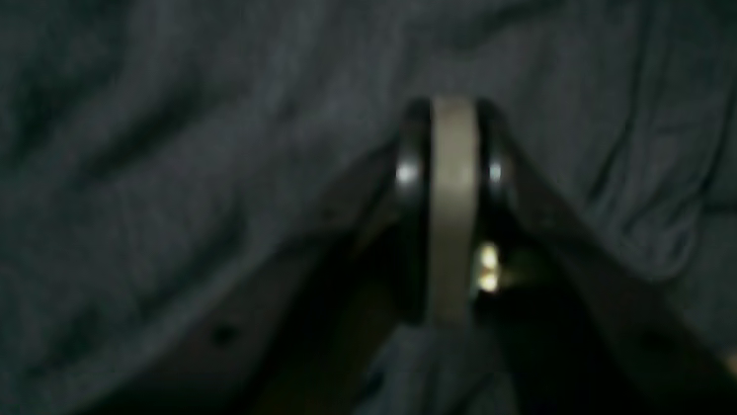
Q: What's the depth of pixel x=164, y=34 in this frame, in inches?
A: Roughly 5.7 in from the viewpoint.
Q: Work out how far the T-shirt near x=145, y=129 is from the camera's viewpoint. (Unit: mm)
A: It's 146 mm away.
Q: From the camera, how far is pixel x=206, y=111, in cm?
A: The camera is 14.7 cm from pixel x=206, y=111.
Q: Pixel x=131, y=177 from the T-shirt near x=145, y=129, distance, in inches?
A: approx 0.5 in
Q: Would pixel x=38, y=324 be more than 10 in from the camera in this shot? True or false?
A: false
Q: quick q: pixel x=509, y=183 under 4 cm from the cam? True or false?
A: false
